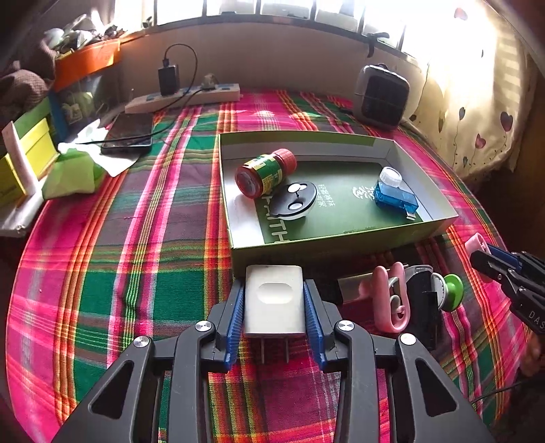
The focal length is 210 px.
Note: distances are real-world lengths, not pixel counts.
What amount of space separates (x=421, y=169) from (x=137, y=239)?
322 mm

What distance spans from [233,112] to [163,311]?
0.329 metres

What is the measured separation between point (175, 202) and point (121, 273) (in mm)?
82

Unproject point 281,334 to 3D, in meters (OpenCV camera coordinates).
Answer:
(0.005, 0.051, 0.097)

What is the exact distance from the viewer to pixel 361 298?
0.136 m

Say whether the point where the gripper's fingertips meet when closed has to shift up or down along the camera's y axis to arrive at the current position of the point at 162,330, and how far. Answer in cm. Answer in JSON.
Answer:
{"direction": "down", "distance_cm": 2.9}

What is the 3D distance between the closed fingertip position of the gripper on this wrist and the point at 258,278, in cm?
2.2

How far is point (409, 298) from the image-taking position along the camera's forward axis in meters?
0.121

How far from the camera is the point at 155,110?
0.326 m

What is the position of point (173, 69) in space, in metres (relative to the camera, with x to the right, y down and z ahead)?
(-0.200, -0.328, 0.295)

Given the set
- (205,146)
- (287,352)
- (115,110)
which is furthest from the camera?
(115,110)

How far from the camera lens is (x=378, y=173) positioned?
0.243 metres

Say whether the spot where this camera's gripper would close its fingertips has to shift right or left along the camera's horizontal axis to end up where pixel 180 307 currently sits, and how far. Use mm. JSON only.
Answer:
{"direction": "left", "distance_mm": 61}

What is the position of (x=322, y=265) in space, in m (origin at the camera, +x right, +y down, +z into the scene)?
(0.038, 0.026, 0.153)

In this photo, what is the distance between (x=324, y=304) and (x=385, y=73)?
0.443m

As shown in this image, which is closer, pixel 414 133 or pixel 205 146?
pixel 205 146

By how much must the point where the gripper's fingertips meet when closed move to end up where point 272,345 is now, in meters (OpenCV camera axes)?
(0.001, 0.036, -0.014)

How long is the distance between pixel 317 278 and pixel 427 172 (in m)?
0.307

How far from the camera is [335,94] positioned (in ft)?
1.597

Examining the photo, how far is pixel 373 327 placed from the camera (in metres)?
0.127

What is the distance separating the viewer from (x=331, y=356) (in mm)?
66

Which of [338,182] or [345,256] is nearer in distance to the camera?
[345,256]

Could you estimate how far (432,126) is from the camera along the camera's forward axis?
1.490ft

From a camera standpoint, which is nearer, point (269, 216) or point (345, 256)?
point (345, 256)

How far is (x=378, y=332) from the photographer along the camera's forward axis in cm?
12.4

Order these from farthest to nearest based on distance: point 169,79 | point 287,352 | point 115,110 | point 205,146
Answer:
point 115,110 > point 169,79 > point 205,146 > point 287,352

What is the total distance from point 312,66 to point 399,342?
1.991 ft
